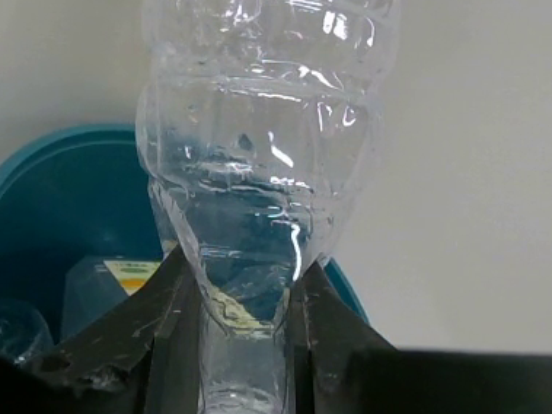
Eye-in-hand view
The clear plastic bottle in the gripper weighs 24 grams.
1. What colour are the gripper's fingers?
Black
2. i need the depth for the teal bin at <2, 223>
The teal bin at <2, 223> sits about 27.1 cm away.
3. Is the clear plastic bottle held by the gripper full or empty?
Empty
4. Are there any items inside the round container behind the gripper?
Yes, there are
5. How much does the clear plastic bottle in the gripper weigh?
24 grams
